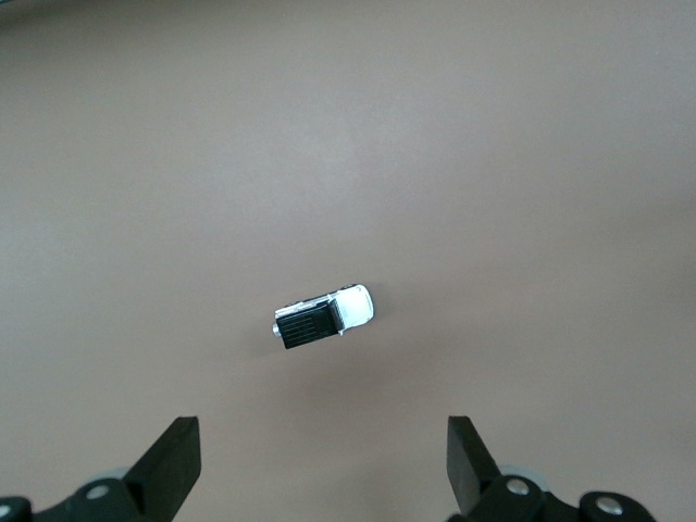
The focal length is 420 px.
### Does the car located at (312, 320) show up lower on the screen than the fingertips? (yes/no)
no

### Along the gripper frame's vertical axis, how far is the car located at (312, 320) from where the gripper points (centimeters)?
3.7 down

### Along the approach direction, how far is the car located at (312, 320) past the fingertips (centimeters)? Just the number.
35.8

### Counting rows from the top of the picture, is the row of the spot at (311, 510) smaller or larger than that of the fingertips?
larger

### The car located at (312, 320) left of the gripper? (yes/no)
yes

